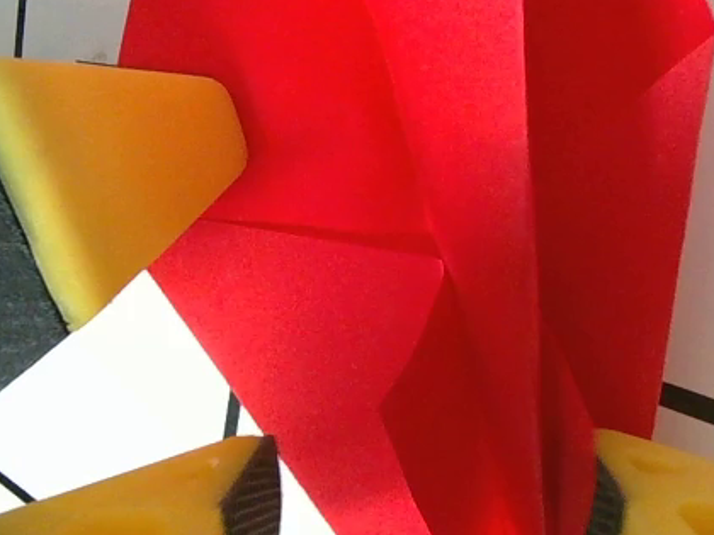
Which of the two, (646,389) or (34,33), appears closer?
(646,389)

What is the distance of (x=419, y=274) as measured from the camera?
106 mm

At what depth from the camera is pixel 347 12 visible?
0.10 m

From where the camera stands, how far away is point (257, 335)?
0.367ft

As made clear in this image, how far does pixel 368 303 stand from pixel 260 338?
0.02 metres

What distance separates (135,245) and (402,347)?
0.136ft

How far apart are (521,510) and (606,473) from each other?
0.113ft

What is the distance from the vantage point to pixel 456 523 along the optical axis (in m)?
0.11

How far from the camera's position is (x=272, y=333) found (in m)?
0.11

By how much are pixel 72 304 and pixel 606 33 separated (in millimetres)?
80

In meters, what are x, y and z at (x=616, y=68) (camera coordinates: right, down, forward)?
(0.037, -0.028, 0.092)

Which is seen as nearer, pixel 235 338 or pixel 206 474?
pixel 206 474

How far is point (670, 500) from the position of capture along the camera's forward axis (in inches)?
2.72

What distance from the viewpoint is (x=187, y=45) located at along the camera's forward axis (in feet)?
0.35

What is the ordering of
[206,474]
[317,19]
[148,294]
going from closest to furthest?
[206,474] < [317,19] < [148,294]

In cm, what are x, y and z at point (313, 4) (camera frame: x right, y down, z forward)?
(-0.7, -4.1, 10.2)

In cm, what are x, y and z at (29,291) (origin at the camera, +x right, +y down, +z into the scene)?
(-4.0, 0.3, 8.5)

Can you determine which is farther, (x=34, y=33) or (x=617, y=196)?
(x=34, y=33)

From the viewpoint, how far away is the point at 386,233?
107 mm

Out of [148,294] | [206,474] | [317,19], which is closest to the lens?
[206,474]

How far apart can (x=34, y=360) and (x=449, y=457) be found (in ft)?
0.20

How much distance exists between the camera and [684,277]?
0.10 metres
